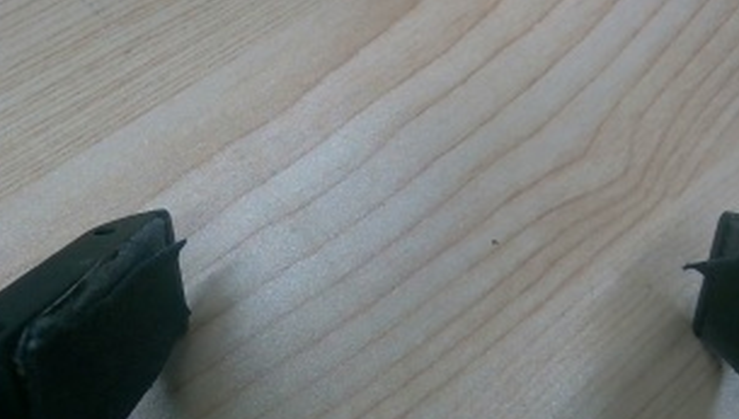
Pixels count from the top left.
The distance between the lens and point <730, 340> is 0.074 metres.
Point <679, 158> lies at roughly 0.105 metres from the camera.
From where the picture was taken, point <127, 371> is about 0.070 metres away.
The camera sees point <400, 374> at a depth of 0.090 metres.
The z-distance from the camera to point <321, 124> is 0.113 metres.
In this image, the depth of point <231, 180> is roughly 0.108 metres.
